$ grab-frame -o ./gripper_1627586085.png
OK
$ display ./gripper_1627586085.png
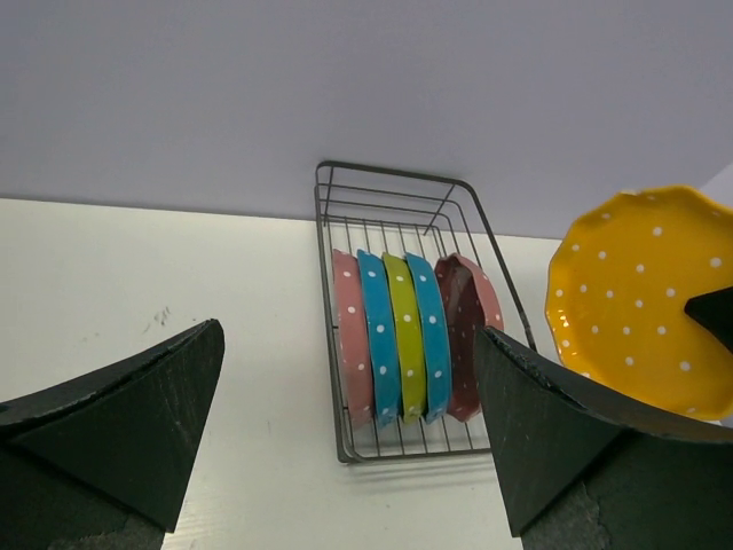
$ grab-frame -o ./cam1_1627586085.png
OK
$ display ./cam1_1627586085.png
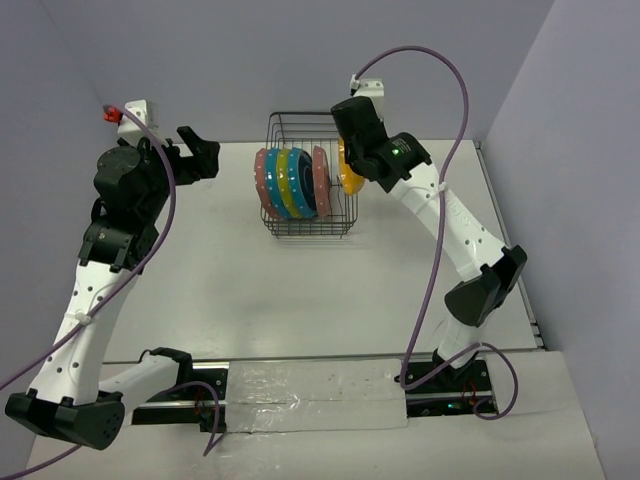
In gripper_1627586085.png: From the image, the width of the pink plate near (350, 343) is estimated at 2.6 cm.
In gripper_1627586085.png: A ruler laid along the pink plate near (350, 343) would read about 17.2 cm.
